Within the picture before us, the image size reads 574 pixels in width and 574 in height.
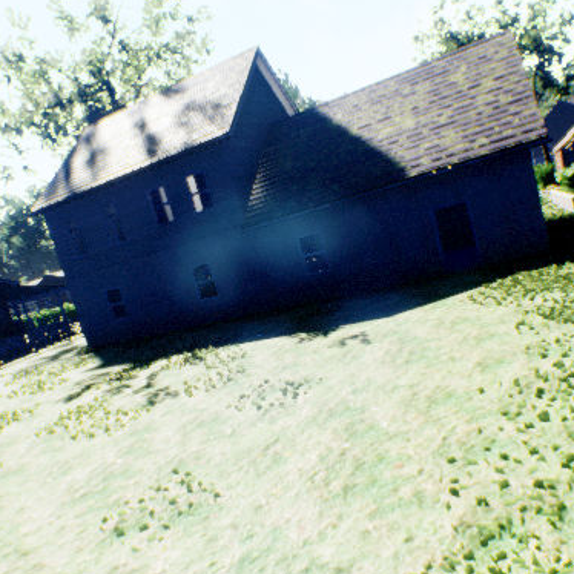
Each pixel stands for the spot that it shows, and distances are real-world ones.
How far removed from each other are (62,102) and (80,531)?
1444 inches

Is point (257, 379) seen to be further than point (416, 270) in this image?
No

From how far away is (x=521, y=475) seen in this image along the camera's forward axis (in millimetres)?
4655

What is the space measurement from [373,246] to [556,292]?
7.54m

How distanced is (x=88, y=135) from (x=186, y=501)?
25.0m

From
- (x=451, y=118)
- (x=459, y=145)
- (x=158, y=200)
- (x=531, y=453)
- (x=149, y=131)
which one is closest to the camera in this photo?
(x=531, y=453)

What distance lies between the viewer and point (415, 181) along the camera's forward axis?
1616 cm

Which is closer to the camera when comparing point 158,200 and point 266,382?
point 266,382

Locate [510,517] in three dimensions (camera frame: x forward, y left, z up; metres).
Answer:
(4.02, -1.83, -1.89)

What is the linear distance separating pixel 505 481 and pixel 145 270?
19.1m

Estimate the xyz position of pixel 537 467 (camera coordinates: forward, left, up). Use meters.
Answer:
(4.71, -2.40, -1.73)

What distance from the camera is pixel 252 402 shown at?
28.7 ft

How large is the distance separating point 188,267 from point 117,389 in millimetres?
8348

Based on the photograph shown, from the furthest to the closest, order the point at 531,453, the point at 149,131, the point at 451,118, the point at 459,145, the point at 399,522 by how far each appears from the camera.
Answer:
the point at 149,131, the point at 451,118, the point at 459,145, the point at 531,453, the point at 399,522

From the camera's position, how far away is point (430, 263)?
55.4 feet

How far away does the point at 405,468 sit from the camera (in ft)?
17.4

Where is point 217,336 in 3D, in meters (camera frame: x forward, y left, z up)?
(16.99, 2.44, -1.72)

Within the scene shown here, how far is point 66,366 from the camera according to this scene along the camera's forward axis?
65.8 ft

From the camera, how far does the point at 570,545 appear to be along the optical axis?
3.65 m

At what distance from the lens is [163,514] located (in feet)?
18.4

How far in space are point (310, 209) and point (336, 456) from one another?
12.6m

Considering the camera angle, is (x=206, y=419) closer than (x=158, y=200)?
Yes

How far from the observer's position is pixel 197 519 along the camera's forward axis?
5.42m
